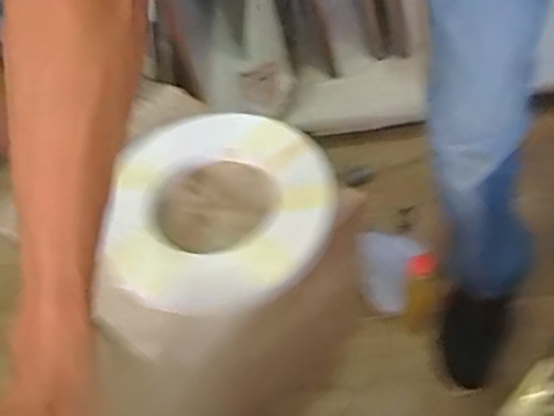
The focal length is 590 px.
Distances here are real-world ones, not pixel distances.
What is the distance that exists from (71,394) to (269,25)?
112.3 cm

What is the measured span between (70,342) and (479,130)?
17.47 inches

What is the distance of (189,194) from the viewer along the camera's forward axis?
0.755m

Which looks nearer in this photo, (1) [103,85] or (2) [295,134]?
(1) [103,85]

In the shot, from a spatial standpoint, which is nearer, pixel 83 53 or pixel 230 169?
pixel 83 53

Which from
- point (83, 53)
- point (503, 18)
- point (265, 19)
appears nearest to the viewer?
point (83, 53)

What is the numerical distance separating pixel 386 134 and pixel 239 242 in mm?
542

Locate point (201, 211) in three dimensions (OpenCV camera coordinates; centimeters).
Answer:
(-9.3, 0.3, 74.1)

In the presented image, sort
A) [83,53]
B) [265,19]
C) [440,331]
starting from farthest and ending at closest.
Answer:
1. [265,19]
2. [440,331]
3. [83,53]

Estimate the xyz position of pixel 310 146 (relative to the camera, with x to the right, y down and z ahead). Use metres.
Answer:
(0.044, -0.079, 0.750)

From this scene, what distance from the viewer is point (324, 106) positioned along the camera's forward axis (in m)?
1.151

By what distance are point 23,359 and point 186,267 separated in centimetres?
39.2

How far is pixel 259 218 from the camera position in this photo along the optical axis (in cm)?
72.0

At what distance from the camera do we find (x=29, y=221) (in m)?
0.309

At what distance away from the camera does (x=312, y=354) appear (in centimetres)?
97.2

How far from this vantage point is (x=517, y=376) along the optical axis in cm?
89.5

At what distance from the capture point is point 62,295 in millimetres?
309

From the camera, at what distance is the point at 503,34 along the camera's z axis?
512 mm

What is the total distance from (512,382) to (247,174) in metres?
0.515

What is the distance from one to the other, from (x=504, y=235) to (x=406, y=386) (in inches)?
12.52

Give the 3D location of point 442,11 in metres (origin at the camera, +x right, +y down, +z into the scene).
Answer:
(0.150, -0.177, 0.514)

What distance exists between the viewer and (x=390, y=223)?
1061 mm

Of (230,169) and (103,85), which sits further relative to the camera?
(230,169)
